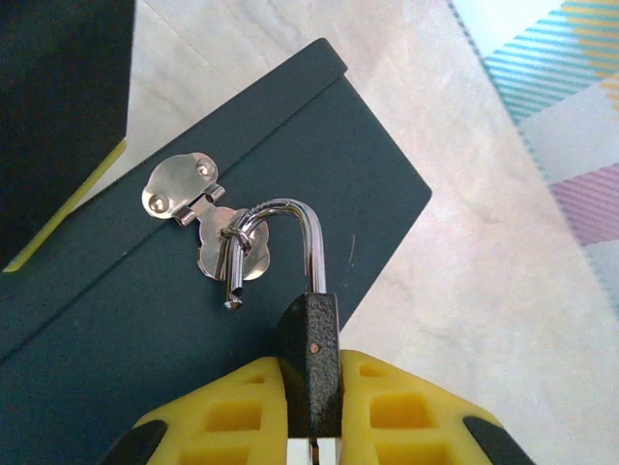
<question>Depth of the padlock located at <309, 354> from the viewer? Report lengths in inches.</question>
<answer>The depth is 3.0 inches.</answer>
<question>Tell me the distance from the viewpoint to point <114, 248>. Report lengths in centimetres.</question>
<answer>9.7 centimetres or so.</answer>
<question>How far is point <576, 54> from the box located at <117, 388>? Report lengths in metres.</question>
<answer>It's about 0.486 metres.</answer>
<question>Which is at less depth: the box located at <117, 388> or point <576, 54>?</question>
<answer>Should be the box located at <117, 388>.</answer>
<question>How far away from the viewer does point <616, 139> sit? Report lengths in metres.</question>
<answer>Roughly 0.391 metres from the viewpoint.</answer>
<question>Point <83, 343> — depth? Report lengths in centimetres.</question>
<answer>About 9.0 centimetres.</answer>
